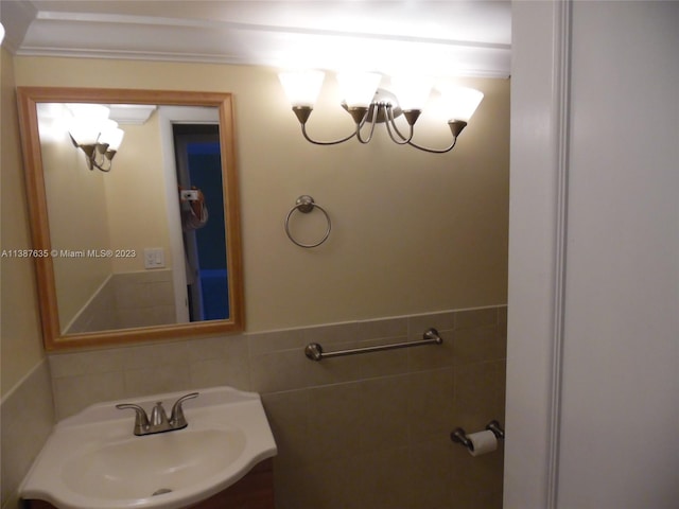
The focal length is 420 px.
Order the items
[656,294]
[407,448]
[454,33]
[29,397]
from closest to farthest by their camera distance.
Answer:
[656,294]
[29,397]
[454,33]
[407,448]

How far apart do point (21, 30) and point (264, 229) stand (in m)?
0.87

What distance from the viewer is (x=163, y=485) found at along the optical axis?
127 centimetres

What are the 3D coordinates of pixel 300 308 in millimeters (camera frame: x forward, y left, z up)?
(1557, 143, -197)

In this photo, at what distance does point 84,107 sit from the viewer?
1.29 m

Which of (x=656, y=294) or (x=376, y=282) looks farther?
(x=376, y=282)

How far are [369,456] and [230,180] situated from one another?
121 cm

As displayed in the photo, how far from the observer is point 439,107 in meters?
1.60

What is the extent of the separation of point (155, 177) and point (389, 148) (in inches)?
32.5

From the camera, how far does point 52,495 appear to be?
1.06 metres

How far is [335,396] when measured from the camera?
1.63 meters

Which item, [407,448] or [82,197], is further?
[407,448]

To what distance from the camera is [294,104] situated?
1.34 metres

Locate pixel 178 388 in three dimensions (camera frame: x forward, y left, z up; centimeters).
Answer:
(146, 55, -46)

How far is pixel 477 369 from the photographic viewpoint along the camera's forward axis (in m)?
1.81

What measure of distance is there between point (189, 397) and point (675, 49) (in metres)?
1.49

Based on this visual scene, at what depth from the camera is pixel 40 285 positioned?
1285 mm

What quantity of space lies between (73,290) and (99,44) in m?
0.76

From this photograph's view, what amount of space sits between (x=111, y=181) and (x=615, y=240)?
1.36 m

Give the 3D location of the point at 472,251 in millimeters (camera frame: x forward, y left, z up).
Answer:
(1749, -551, 11)

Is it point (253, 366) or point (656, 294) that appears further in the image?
point (253, 366)

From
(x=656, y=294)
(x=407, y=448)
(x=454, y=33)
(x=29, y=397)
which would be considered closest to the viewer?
(x=656, y=294)

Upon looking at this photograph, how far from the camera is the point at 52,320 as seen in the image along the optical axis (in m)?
1.31
